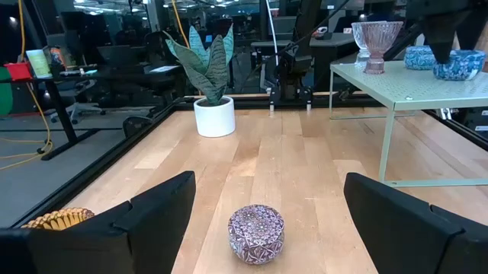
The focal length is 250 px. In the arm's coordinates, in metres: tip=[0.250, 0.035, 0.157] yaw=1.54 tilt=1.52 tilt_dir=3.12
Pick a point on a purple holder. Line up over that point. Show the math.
Purple holder: at (256, 234)
Where the gripper would land: below the image
Offset right in the image ≈ -0.006 m
Offset up in the image ≈ 0.111 m
Image right, in the arm's axes = (cos(yaw), sin(yaw)) = (cos(1.54), sin(1.54)) = (0.031, 1.000)
Image up, in the arm's axes = (-sin(yaw), cos(yaw)) = (-1.000, 0.031)
Move = offset right · image right + offset up · image up = -0.006 · (0.031, 1.000) + 0.111 · (-1.000, 0.031) = (-0.111, -0.003) m
New position = tip + move = (0.250, 0.035) + (-0.111, -0.003) = (0.139, 0.032) m
Distance to move = √((-0.111)² + (-0.003)²) = 0.111 m
Lined up to begin with (within 0.02 m)? 0.111 ≥ 0.02, so no
